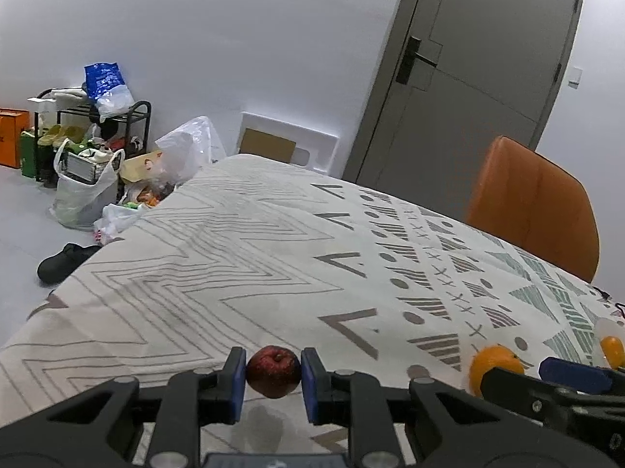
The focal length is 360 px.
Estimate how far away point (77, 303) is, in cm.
19.0
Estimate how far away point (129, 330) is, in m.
0.189
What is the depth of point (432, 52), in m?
1.275
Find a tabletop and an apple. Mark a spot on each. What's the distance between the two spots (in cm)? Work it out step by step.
Tabletop: pixel (201, 277), depth: about 24.1 cm
Apple: pixel (274, 371), depth: about 13.0 cm
Offset in the image plane: about 5.9 cm
Depth offset = 24.1 - 13.0 = 11.1 cm
Total distance = sqrt(offset in the image plane^2 + depth offset^2) = sqrt(5.9^2 + 11.1^2) = 12.6 cm
